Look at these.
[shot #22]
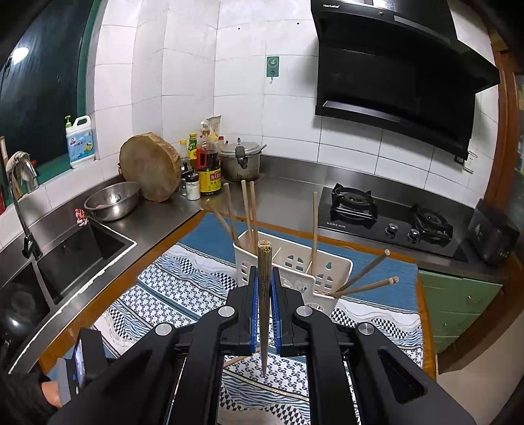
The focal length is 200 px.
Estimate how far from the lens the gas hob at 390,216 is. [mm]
799 millimetres
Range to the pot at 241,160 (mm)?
835 millimetres
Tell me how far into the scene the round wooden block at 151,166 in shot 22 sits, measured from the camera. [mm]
731 millimetres
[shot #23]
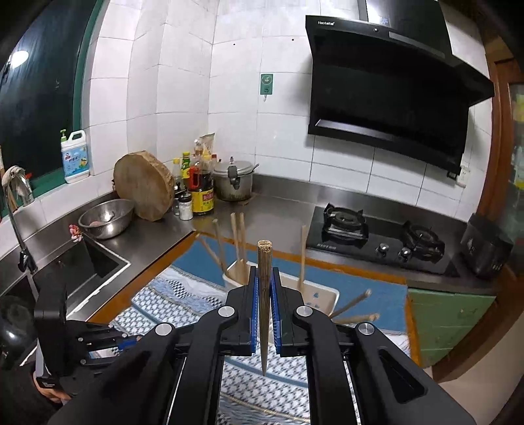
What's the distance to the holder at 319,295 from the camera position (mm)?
326 millimetres
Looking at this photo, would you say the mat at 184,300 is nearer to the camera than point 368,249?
yep
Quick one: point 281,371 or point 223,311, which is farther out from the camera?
point 281,371
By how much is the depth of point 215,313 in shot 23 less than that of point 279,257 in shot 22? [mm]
288 millimetres
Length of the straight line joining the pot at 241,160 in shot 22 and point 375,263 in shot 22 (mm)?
739 millimetres
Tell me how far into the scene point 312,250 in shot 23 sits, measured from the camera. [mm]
706 millimetres
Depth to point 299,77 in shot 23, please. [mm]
842 millimetres
